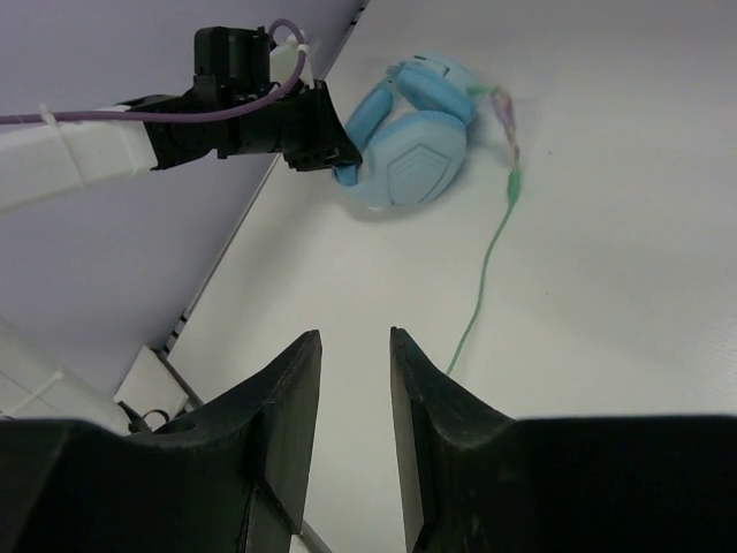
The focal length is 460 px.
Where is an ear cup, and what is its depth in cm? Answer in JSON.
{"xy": [423, 86], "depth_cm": 47.9}
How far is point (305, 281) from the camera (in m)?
0.60
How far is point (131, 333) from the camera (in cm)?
75.9
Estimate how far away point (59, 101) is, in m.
0.59
